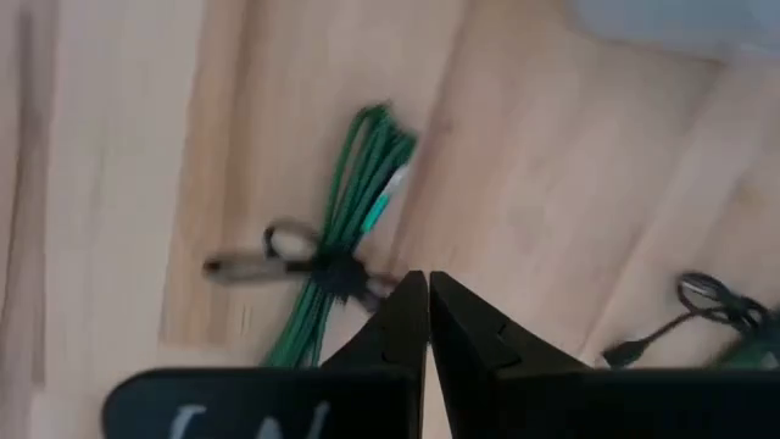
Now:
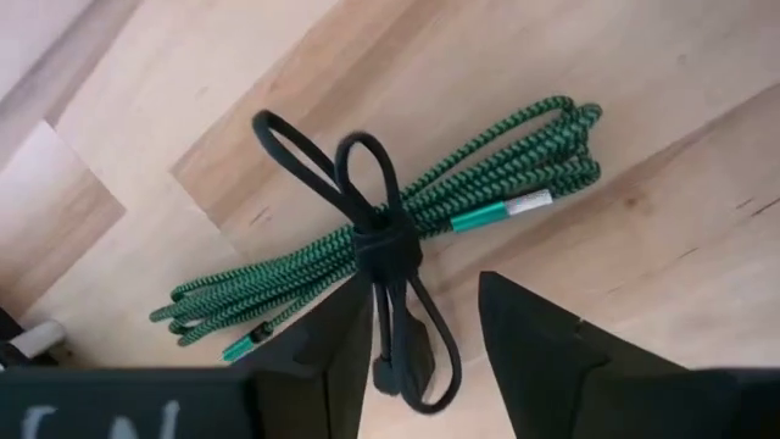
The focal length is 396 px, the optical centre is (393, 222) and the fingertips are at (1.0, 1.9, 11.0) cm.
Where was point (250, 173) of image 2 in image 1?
[216, 294]
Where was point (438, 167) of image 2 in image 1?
[332, 196]
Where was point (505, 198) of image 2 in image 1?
[382, 187]
